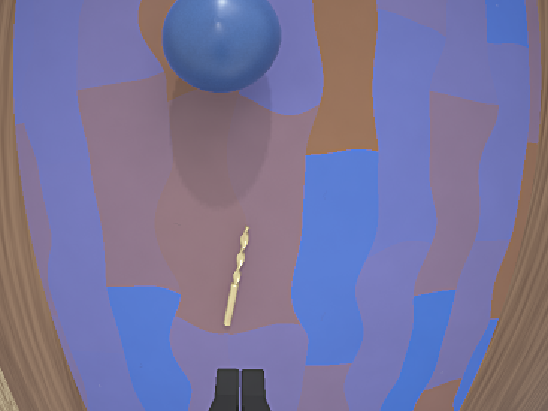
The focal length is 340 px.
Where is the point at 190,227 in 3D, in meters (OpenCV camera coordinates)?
(-0.051, 0.013, 0.200)

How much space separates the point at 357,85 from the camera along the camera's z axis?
18.8 cm

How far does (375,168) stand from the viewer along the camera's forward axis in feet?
0.660

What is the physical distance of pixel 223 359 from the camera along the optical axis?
0.742ft

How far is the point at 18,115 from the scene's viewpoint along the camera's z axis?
0.170 metres

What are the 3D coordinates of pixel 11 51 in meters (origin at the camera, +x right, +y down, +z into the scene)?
(-0.169, -0.110, 0.160)

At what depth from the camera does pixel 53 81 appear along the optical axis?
0.553ft

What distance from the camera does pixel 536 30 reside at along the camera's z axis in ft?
0.604

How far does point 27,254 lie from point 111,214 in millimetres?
79

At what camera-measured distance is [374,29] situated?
0.590 feet

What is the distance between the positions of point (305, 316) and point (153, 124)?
158 millimetres

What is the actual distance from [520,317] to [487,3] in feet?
0.881

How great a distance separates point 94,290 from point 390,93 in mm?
232

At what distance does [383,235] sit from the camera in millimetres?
213
